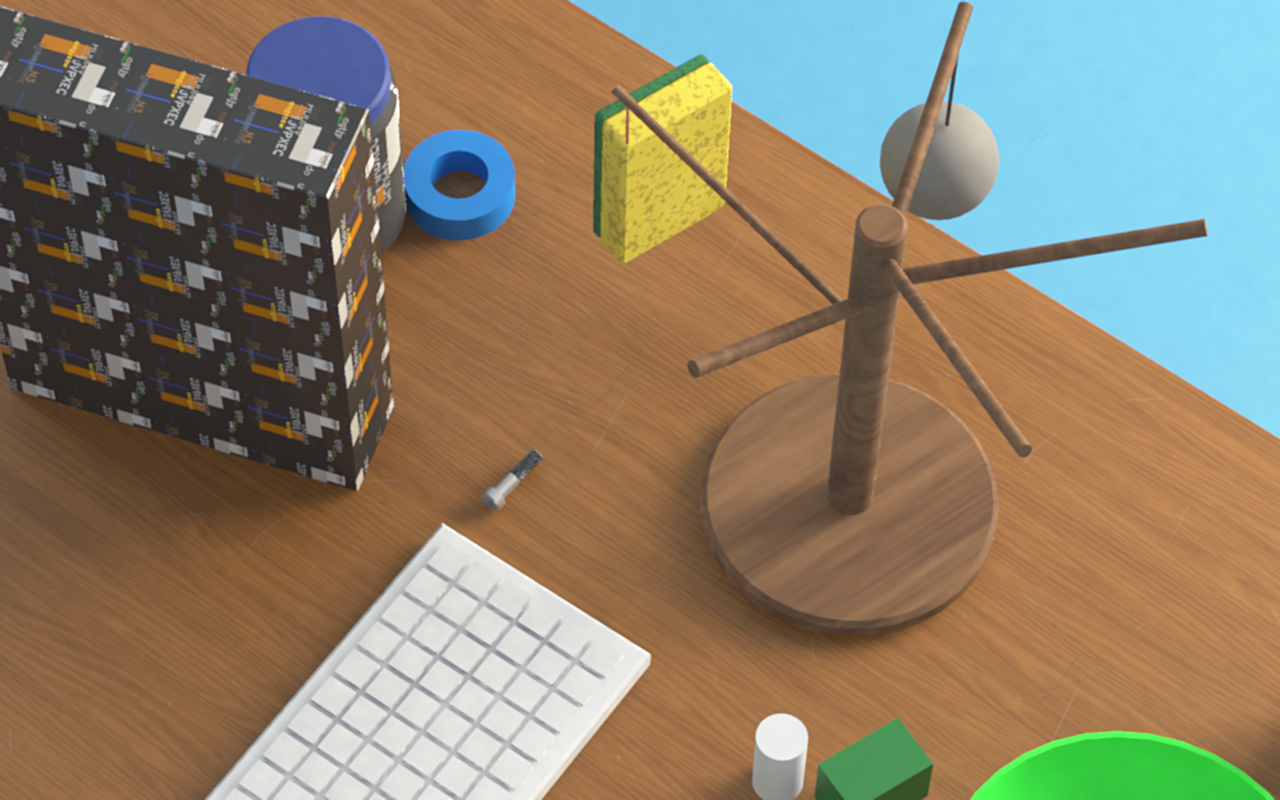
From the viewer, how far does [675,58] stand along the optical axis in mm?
2881

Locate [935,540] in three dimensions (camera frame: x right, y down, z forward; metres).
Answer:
(0.150, 0.072, 1.898)

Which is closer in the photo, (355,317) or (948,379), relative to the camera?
(355,317)

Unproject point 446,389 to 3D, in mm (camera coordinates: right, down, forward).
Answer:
(-102, -6, 1960)

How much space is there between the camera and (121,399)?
1926 mm

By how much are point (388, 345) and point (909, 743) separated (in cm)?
33.6

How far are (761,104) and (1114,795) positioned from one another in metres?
1.13

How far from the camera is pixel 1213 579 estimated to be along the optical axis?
1904 mm

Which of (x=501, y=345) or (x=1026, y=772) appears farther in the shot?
(x=501, y=345)

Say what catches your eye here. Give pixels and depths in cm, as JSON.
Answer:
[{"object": "sponge", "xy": [649, 170], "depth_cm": 182.5}, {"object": "ball", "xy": [946, 163], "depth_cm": 187.3}]

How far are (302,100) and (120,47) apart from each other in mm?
92

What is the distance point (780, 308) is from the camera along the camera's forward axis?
1990 millimetres

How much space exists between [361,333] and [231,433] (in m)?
0.12

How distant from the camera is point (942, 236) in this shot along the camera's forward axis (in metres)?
2.02

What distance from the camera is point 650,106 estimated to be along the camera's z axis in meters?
1.81

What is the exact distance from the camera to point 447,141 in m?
2.02

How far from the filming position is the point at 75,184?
176.6 cm
